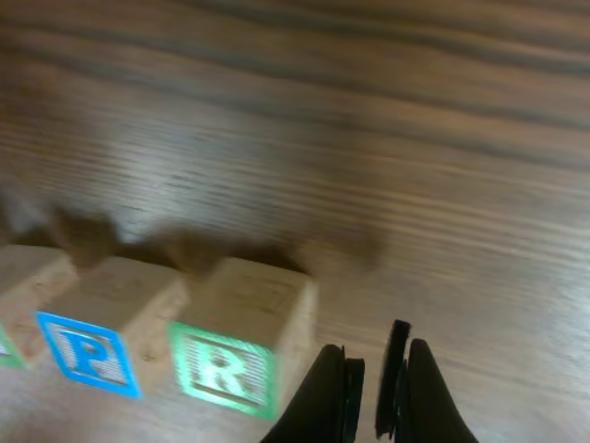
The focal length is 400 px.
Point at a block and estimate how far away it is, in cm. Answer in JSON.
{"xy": [241, 334], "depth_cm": 10.1}
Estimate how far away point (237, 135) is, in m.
0.105
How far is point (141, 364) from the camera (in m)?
0.122
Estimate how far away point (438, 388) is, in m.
0.067
